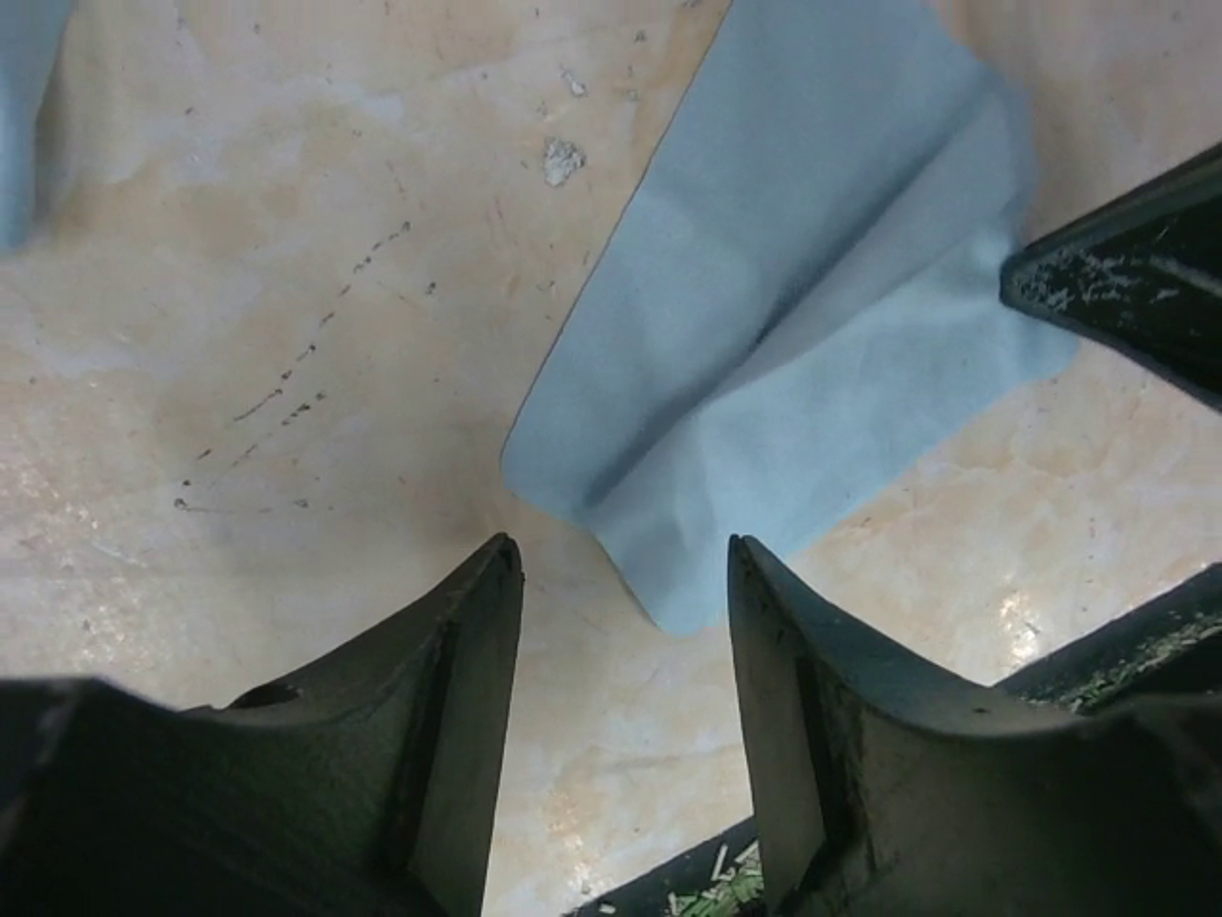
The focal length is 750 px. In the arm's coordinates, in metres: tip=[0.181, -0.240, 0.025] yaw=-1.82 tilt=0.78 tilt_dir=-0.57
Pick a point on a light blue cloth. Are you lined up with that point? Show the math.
Light blue cloth: at (791, 323)
Where the gripper would land, going straight down: (604, 537)
Error right in the picture ~ 0.044 m
Error up in the picture ~ 0.046 m
Picture right, in the arm's axes = (cos(yaw), sin(yaw)) = (cos(-1.82), sin(-1.82)) = (-0.247, -0.969)
Picture up, in the arm's axes = (-sin(yaw), cos(yaw)) = (0.969, -0.247)
Move = error right * picture right + error up * picture up = 0.044 * (-0.247, -0.969) + 0.046 * (0.969, -0.247) = (0.034, -0.054) m
Target = tip + move = (0.181, -0.240) + (0.034, -0.054) = (0.215, -0.294) m
Distance to move = sqrt(0.034**2 + (-0.054)**2) = 0.064 m
Lined up (within 0.02 m)? 0.064 >= 0.02, so no
